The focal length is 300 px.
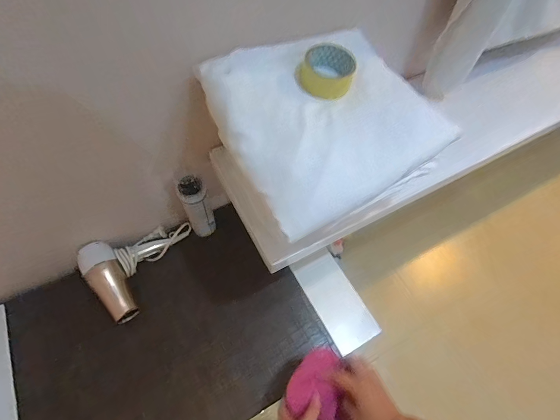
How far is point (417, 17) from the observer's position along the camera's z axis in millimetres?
716

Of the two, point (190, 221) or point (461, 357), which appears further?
point (461, 357)

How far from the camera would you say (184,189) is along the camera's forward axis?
67.6cm

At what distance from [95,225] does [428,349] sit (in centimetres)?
147.7

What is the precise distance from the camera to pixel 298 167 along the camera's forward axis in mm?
454

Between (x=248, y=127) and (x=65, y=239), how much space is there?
22.72 inches

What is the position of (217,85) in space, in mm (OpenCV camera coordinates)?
(-98, -196, 478)

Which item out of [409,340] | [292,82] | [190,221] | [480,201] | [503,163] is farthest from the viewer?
[409,340]

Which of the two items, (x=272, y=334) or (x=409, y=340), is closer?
(x=272, y=334)

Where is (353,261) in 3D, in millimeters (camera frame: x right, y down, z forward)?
(364, 258, 1512)

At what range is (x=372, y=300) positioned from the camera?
5.041 feet

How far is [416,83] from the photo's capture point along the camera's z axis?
838 millimetres

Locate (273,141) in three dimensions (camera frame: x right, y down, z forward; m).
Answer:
(-0.010, -0.103, 0.457)

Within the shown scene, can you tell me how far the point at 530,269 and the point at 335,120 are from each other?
1.548 meters

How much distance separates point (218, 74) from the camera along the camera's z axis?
1.586 feet

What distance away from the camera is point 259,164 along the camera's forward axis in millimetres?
461

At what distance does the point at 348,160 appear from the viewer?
1.550 ft

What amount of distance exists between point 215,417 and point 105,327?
1.117ft

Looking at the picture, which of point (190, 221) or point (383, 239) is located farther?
point (383, 239)

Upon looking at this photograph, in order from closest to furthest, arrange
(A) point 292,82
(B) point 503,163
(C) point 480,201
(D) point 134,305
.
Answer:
(A) point 292,82 → (D) point 134,305 → (B) point 503,163 → (C) point 480,201

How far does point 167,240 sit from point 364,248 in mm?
976

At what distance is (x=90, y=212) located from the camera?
0.746 m

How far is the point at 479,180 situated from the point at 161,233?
1183mm
